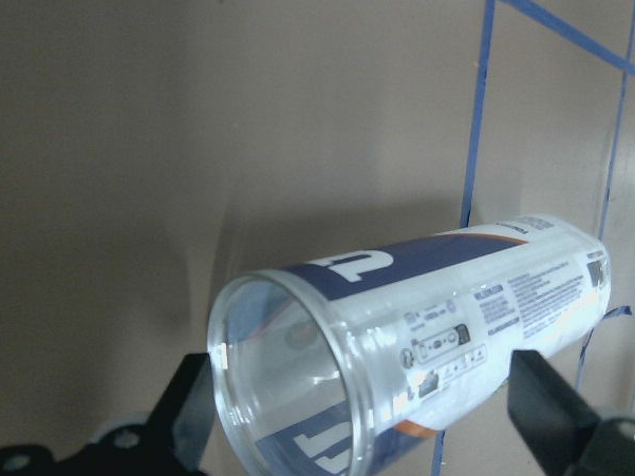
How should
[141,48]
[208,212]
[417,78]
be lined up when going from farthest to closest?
1. [417,78]
2. [208,212]
3. [141,48]

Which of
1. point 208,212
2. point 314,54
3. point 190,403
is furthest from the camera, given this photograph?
point 314,54

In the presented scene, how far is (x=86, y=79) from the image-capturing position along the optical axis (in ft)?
0.467

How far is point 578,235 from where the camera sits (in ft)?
0.843

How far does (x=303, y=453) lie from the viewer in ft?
0.536

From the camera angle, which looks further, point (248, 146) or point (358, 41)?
point (358, 41)

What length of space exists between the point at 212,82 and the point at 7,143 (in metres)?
0.065

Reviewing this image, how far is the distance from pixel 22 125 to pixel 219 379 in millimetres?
99

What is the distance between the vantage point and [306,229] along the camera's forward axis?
0.208 meters

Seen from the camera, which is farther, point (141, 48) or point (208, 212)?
point (208, 212)

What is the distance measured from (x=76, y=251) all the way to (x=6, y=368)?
38 mm

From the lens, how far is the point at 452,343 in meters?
0.160

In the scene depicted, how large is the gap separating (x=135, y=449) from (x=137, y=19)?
0.121 meters

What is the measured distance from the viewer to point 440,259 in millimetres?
184

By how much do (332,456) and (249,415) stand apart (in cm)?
3.2

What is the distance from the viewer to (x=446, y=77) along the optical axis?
0.842 feet

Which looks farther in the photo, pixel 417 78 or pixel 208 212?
pixel 417 78

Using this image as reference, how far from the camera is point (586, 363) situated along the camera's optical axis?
19.35 inches

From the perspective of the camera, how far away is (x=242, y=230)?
187mm

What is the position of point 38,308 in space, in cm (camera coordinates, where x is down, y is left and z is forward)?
(2.0, 8.1, 14.4)

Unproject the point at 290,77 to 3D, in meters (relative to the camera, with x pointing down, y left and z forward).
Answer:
(-0.061, 0.010, 0.190)

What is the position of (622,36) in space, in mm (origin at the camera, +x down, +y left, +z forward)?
(-171, -258, 414)

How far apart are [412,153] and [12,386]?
0.191 m
